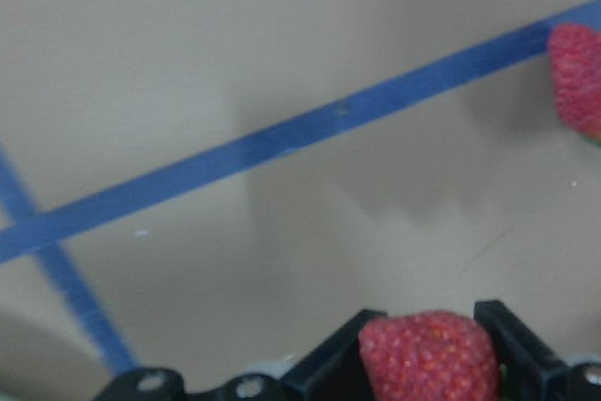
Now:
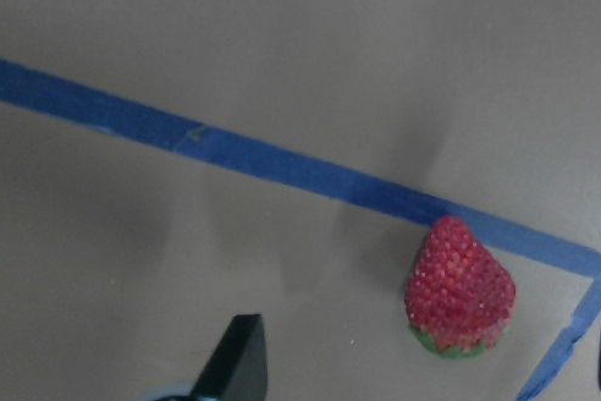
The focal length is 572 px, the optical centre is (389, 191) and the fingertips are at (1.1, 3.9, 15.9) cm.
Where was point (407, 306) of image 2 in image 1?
[576, 130]
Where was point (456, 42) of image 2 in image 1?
out of view
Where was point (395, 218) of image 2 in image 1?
[520, 63]
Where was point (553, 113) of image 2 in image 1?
out of view
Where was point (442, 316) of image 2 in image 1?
out of view
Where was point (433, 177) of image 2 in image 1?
[527, 6]
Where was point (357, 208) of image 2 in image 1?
[489, 76]
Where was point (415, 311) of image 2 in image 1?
[585, 128]
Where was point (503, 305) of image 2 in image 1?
out of view
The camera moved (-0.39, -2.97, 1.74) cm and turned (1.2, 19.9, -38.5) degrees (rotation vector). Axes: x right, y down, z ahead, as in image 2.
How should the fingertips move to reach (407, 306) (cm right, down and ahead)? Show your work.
Same point in image 1: (576, 130)
Lens distortion: small
With the camera's turn undone = (576, 130) rotated by (-1.2, -19.9, 38.5) degrees = (379, 204)
Parallax in y = 204 - 306 = -102 px
Pixels from centre = 204 - 191 = 13 px
Depth = (focal length * move down - pixels from centre * move ahead) / parallax = (572 * (-2.97) - 13 * 1.74) / (-102) = (-1698.84 - 22.62) / (-102) = -1721.46 / (-102) = 16.9 cm
Right of the camera = (x - centre x) * depth / focal length = (407 - 389) * 16.9 / 572 = 0.5 cm
Down from the camera = (y - centre y) * depth / focal length = (306 - 191) * 16.9 / 572 = 3.4 cm
From the fingertips = (right, down, depth) - fingertips = (0.5, 3.4, 16.9) - (1.1, 3.9, 15.9) = (-0.6, -0.5, 1.0) cm
Between the fingers? maybe
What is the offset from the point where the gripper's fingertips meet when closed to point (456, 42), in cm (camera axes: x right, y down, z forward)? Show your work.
Same point in image 1: out of view, so can't triangulate
Depth by eye: about 14.5 cm
Right of the camera = (x - centre x) * depth / focal length = (456 - 389) * 14.5 / 572 = 1.7 cm
Down from the camera = (y - centre y) * depth / focal length = (42 - 191) * 14.5 / 572 = -3.8 cm
From the fingertips = (right, down, depth) - fingertips = (1.7, -3.8, 14.5) - (1.1, 3.9, 15.9) = (0.6, -7.7, -1.4) cm
Between the fingers? no
